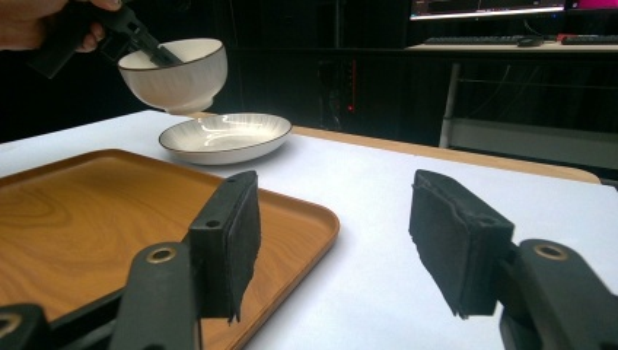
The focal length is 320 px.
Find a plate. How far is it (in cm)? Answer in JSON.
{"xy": [225, 136], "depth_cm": 50.0}
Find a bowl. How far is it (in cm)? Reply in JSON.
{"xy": [178, 72], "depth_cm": 33.4}
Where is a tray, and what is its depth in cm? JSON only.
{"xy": [66, 219], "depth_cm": 29.1}
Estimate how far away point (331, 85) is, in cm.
183.0
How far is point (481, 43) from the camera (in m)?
1.19
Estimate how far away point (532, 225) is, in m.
0.27
